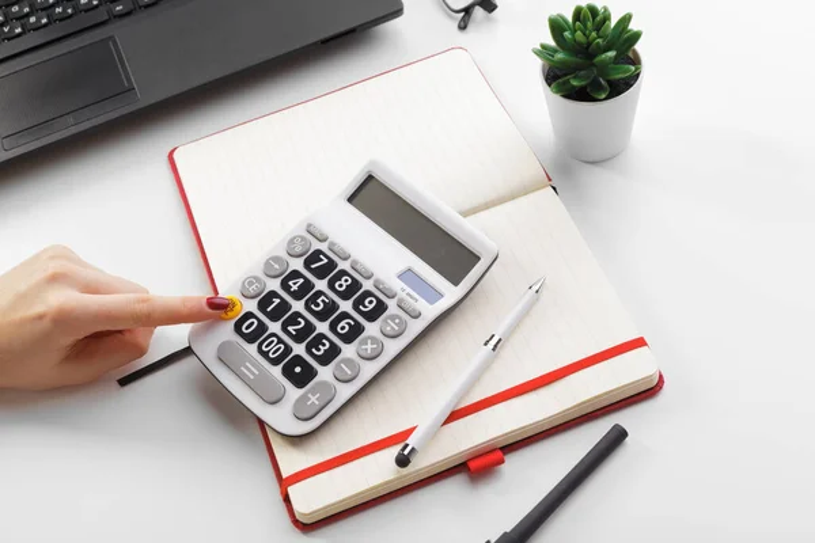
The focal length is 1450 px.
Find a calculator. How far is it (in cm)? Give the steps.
Location: (341, 300)
Edges: (230, 390), (453, 211)
Span in the image = sqrt((453 - 230)**2 + (390 - 211)**2) = 286 px
Physical span ~ 16.0 cm
Depth = focal length * physical span / span in the image = 1450 * 16.0 / 286 = 81.1 cm
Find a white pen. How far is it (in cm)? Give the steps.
Location: (469, 376)
Edges: (398, 466), (545, 277)
Span in the image = sqrt((545 - 398)**2 + (466 - 277)**2) = 239 px
Physical span ~ 13.1 cm
Depth = focal length * physical span / span in the image = 1450 * 13.1 / 239 = 79.5 cm
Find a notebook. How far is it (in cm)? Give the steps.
Location: (484, 192)
Edges: (300, 106), (537, 436)
Span in the image = sqrt((537 - 300)**2 + (436 - 106)**2) = 406 px
Physical span ~ 23.5 cm
Depth = focal length * physical span / span in the image = 1450 * 23.5 / 406 = 83.9 cm
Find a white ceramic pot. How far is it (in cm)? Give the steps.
Location: (594, 121)
Edges: (553, 128), (636, 113)
Span in the image = sqrt((636 - 553)**2 + (128 - 113)**2) = 84 px
Physical span ~ 5.0 cm
Depth = focal length * physical span / span in the image = 1450 * 5.0 / 84 = 86.3 cm
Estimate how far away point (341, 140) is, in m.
0.904
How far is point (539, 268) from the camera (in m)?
0.832
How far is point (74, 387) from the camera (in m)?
0.836
